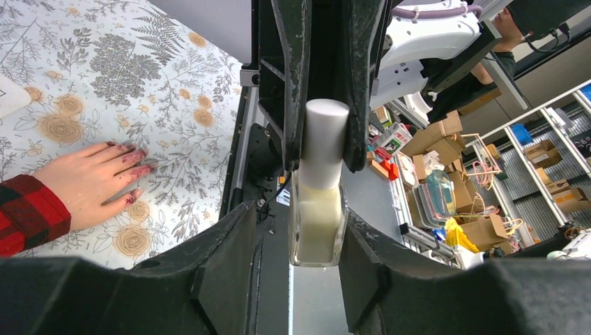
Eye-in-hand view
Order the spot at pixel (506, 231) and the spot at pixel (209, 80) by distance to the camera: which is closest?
It's the spot at pixel (209, 80).

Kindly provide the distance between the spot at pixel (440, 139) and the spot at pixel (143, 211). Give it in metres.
Around 3.18 m.

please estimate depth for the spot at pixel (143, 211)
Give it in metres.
Looks like 0.40 m.

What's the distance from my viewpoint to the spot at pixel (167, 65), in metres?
I'd say 0.56 m.

